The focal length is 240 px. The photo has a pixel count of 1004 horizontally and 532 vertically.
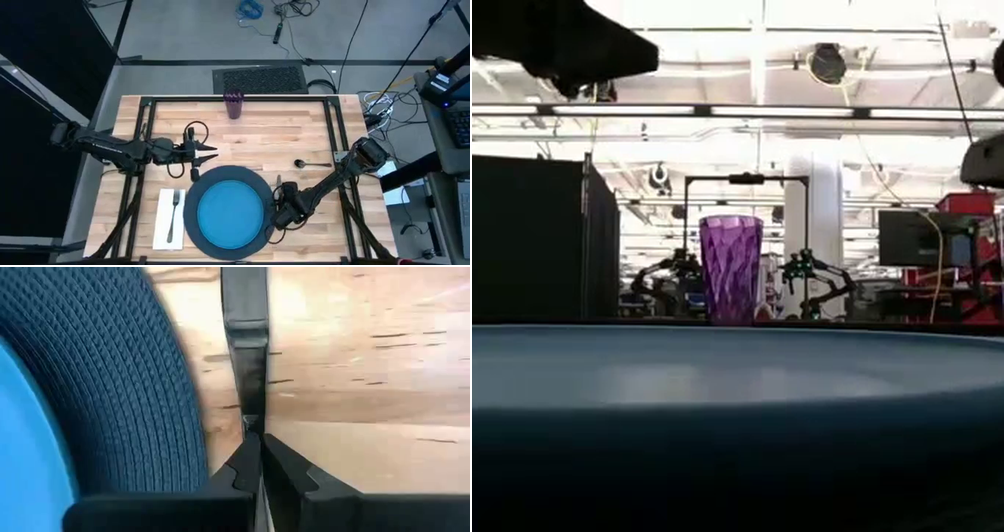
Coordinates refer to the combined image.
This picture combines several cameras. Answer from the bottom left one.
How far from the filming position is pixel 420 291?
0.098 metres

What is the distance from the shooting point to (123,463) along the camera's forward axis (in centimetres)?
12.5

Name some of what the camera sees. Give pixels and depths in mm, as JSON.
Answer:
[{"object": "knife", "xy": [246, 355], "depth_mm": 110}]

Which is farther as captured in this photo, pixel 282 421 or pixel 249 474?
pixel 282 421

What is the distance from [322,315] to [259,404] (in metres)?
0.049

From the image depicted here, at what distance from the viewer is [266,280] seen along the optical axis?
0.346 feet

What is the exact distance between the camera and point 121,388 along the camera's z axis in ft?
0.389

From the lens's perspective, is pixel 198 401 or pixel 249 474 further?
pixel 198 401

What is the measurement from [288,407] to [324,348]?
3.1 centimetres

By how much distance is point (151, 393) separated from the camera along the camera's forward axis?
0.118m

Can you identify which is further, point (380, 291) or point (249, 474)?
point (380, 291)

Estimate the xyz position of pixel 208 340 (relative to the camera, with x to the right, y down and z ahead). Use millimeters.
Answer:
(-13, -29, 114)

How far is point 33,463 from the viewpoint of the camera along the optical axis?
132 millimetres

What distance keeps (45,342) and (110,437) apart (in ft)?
0.187

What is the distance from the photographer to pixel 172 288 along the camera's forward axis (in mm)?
113

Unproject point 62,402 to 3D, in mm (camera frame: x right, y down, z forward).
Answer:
(-88, 0, 120)

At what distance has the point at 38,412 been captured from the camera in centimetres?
11.7

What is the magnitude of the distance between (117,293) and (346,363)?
0.111 meters
